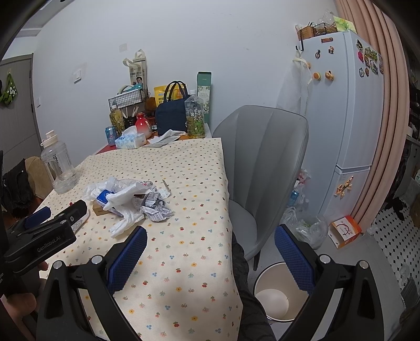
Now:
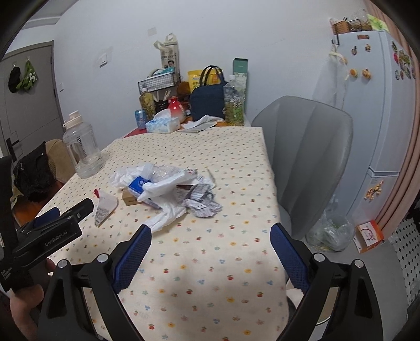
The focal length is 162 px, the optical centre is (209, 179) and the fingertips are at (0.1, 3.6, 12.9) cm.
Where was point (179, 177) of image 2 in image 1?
[132, 188]
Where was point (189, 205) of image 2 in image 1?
[144, 211]
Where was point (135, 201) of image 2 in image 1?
[103, 211]
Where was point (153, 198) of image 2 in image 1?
[116, 207]
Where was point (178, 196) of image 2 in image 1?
[136, 204]
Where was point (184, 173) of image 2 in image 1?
[135, 184]
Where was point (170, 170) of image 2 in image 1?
[128, 183]
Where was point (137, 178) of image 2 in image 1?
[104, 191]
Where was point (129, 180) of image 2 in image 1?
[97, 193]
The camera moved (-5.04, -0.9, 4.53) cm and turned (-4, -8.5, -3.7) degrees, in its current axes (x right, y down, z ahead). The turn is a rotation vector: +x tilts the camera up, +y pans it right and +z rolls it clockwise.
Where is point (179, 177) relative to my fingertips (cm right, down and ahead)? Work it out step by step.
In image 1: (132, 188)
Lens distortion: too large to triangulate
Depth ≈ 22.4 cm
Right of the camera = (x - centre x) · depth / focal length = (179 - 209) · 22.4 / 162 = -4.1 cm
Down from the camera = (y - centre y) · depth / focal length = (177 - 179) · 22.4 / 162 = -0.3 cm
Offset = (right, down, depth) - fingertips = (-4.1, -0.3, 22.4) - (0.1, 3.6, 12.9) = (-4.2, -3.9, 9.5) cm
Between the fingers? no
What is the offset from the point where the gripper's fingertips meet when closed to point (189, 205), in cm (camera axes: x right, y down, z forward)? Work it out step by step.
In image 1: (144, 211)
Lens distortion: too large to triangulate
Depth ≈ 26.9 cm
Right of the camera ≈ -3.5 cm
Down from the camera ≈ 4.3 cm
Offset = (right, down, depth) - fingertips = (-3.5, 4.3, 26.9) - (0.1, 3.6, 12.9) = (-3.6, 0.7, 14.0) cm
Between the fingers? no
